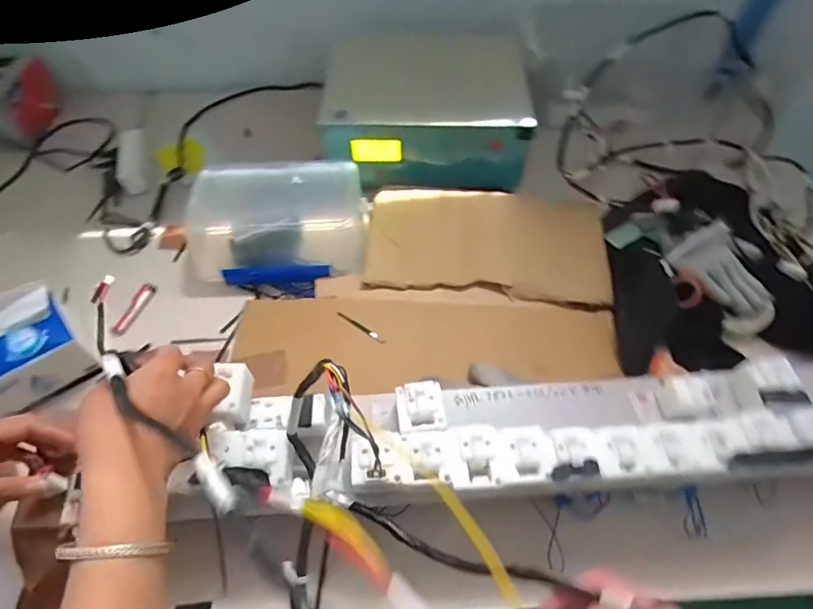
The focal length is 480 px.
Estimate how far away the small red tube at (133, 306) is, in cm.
65.3
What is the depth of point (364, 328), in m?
0.627
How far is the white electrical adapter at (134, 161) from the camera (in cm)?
78.9
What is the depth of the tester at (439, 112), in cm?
78.9
